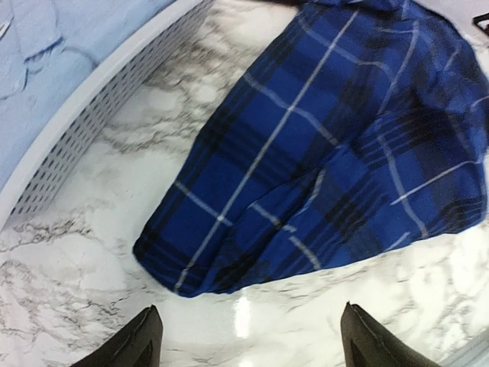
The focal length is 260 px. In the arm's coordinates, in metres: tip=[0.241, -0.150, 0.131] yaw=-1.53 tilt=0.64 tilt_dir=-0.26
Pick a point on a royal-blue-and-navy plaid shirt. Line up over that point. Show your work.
Royal-blue-and-navy plaid shirt: at (328, 153)
Going straight down, the gripper lands at: (223, 278)
Gap right in the image: about 0.104 m
Gap up in the image: about 0.111 m
Image right, in the arm's axes = (cos(yaw), sin(yaw)) = (cos(-1.53), sin(-1.53)) = (0.041, -0.999)
Image up, in the arm's axes = (-sin(yaw), cos(yaw)) = (0.999, 0.041)
Move = gap right * image right + gap up * image up = 0.104 * (0.041, -0.999) + 0.111 * (0.999, 0.041) = (0.115, -0.099) m
New position = tip + move = (0.241, -0.150) + (0.115, -0.099) = (0.356, -0.249) m
Distance to move = sqrt(0.115^2 + (-0.099)^2) = 0.152 m
Already lined up (within 0.02 m)? 0.152 >= 0.02, so no
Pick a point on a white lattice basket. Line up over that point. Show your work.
White lattice basket: at (115, 100)
Going straight down, the gripper lands at: (223, 278)
Gap right in the image: about -0.097 m
Gap up in the image: about 0.146 m
Image right, in the arm's axes = (cos(yaw), sin(yaw)) = (cos(-1.53), sin(-1.53)) = (0.041, -0.999)
Image up, in the arm's axes = (-sin(yaw), cos(yaw)) = (0.999, 0.041)
Move = gap right * image right + gap up * image up = -0.097 * (0.041, -0.999) + 0.146 * (0.999, 0.041) = (0.142, 0.103) m
New position = tip + move = (0.241, -0.150) + (0.142, 0.103) = (0.383, -0.047) m
Distance to move = sqrt(0.142^2 + 0.103^2) = 0.175 m
Already lined up (within 0.02 m)? 0.175 >= 0.02, so no
